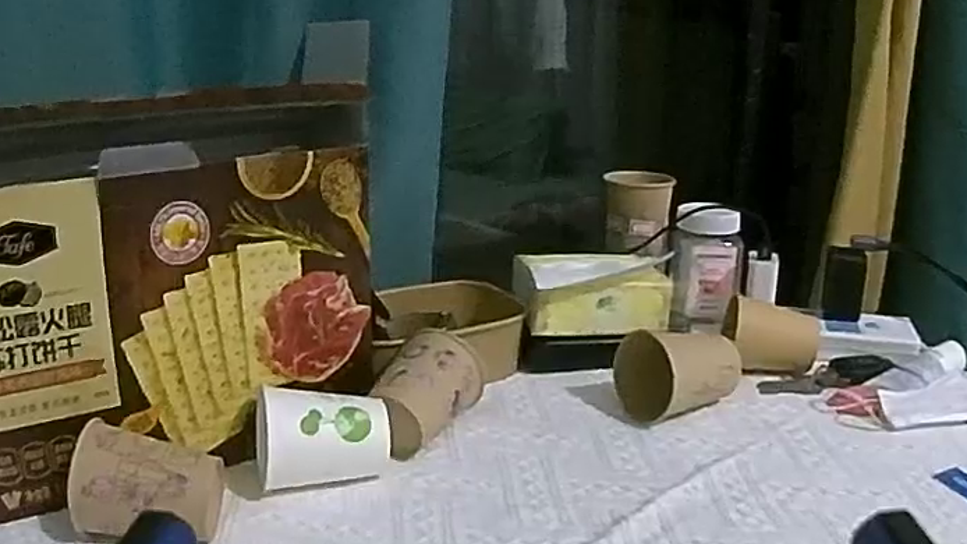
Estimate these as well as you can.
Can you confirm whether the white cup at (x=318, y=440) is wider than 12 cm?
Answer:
no
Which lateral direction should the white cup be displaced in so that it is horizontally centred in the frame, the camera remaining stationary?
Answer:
right
